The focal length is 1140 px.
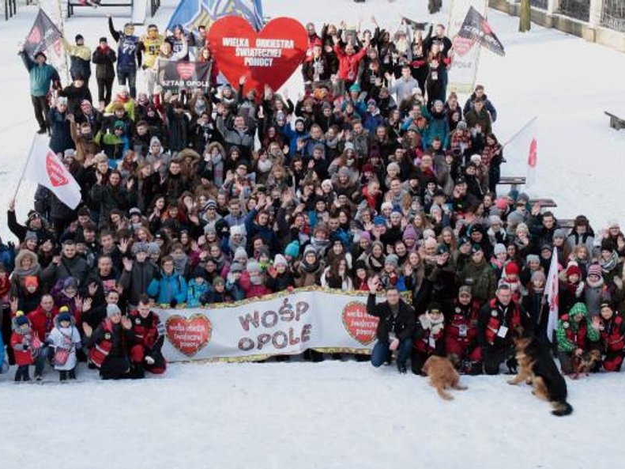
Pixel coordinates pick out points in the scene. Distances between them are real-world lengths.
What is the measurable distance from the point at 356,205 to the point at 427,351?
3291 millimetres

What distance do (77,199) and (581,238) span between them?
6.30 metres

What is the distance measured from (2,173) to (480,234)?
30.0 feet

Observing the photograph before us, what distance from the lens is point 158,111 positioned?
17.2 metres

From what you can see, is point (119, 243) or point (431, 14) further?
point (431, 14)

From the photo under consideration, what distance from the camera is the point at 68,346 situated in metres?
12.1

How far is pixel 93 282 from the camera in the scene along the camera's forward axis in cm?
1232

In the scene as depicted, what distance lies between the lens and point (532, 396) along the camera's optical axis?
463 inches

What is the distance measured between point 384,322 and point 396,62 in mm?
8682

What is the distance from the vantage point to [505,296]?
1220 cm

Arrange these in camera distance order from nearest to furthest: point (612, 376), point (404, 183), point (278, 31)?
1. point (612, 376)
2. point (404, 183)
3. point (278, 31)

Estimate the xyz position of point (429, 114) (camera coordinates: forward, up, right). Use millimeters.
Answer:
(17838, 1872, 1823)

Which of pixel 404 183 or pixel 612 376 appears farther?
pixel 404 183

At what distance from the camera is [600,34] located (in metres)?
30.4

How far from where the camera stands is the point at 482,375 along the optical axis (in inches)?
489

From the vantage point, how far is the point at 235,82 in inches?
747

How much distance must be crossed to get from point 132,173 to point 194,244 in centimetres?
215

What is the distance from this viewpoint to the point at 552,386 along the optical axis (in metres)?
11.5

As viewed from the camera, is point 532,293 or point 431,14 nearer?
point 532,293

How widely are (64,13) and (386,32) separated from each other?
1751 cm

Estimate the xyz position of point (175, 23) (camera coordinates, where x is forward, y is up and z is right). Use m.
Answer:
(21.14, 3.90, -2.54)

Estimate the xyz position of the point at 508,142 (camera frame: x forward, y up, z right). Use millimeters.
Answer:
(18564, 1486, 3177)

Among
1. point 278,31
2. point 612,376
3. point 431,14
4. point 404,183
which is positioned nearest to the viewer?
point 612,376
